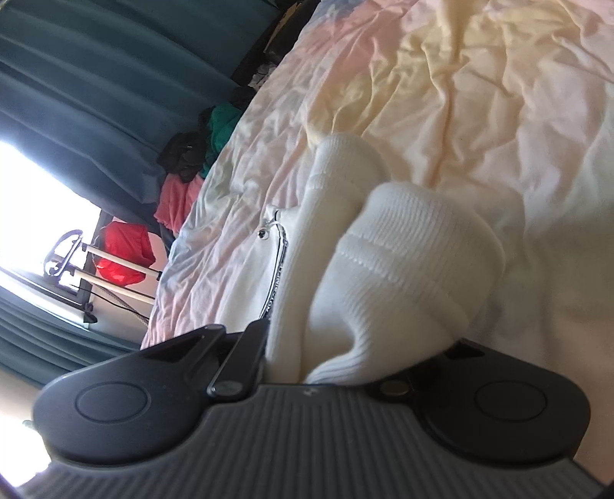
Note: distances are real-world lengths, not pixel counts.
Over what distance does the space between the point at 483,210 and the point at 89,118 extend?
1.71m

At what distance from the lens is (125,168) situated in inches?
49.66

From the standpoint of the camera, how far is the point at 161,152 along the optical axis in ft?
4.46

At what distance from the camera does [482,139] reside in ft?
0.57

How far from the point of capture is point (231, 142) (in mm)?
570

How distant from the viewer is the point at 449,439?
1.52 inches

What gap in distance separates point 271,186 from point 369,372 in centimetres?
33.7

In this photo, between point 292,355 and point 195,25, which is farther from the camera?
point 195,25

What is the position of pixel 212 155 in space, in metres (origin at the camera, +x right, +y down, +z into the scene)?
(-0.410, -0.345, 1.097)

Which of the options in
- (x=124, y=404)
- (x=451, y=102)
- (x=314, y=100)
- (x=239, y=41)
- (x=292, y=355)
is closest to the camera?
(x=124, y=404)

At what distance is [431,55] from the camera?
0.23 metres

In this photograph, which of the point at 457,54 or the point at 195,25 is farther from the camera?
the point at 195,25

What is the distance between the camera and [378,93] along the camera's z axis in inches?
10.87

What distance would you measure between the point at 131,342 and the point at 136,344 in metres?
0.03

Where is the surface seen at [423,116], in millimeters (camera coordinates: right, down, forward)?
(97, -107, 220)

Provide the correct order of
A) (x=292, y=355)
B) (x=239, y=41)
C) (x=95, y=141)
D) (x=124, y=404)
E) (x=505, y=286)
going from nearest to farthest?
(x=124, y=404) < (x=292, y=355) < (x=505, y=286) < (x=95, y=141) < (x=239, y=41)

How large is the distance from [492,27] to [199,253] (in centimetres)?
52.4

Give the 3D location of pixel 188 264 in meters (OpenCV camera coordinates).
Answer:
(-0.221, 0.045, 0.479)

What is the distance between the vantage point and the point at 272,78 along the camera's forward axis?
22.28 inches

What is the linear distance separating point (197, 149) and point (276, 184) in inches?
36.83

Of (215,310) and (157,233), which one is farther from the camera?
(157,233)

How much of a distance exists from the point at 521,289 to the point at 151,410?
0.512ft

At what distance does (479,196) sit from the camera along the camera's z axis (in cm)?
16.1
